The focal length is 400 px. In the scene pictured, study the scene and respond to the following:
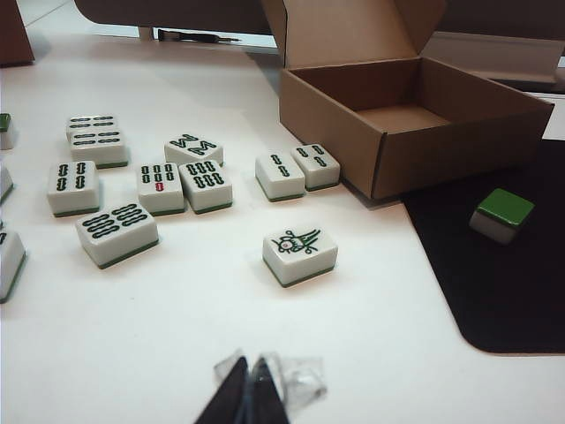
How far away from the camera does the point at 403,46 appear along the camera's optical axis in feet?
1.657

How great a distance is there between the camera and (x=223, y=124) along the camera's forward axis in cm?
44.7

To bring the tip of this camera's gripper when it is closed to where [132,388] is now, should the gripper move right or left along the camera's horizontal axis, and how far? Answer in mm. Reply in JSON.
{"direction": "left", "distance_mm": 71}

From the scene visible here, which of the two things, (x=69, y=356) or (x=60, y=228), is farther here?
(x=60, y=228)

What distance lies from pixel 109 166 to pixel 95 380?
0.210m

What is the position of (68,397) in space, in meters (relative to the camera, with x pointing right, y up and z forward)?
(-0.110, -0.091, 0.199)

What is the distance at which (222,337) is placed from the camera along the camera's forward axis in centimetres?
23.3

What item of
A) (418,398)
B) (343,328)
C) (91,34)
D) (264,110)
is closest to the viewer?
(418,398)

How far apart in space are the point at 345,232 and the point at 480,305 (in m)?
0.106

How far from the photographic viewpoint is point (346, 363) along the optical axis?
22.6 centimetres

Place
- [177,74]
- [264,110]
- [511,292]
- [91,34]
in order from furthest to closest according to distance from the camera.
[91,34], [177,74], [264,110], [511,292]

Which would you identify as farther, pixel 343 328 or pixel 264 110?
pixel 264 110

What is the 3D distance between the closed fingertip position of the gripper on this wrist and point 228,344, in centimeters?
14.2

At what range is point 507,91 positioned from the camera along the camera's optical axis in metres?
0.412

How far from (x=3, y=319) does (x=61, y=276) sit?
0.040 metres

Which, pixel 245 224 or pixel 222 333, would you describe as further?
pixel 245 224

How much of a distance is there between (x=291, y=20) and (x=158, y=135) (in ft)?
0.648

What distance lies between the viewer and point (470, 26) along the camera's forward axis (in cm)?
66.4

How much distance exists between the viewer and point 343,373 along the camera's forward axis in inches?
8.73

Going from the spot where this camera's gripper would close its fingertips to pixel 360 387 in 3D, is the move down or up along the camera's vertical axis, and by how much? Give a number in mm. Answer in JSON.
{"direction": "down", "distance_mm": 56}

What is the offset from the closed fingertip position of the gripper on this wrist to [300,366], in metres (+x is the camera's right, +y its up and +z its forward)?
(0.015, -0.047, 0.128)

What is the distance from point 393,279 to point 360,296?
0.030 meters

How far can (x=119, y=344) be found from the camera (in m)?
0.224

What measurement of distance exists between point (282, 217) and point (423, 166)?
12.6 cm

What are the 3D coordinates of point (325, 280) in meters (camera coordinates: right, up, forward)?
(0.024, -0.046, 0.274)

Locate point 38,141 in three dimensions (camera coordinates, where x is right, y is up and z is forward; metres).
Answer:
(-0.242, 0.068, 0.387)

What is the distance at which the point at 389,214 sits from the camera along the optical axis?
339 mm
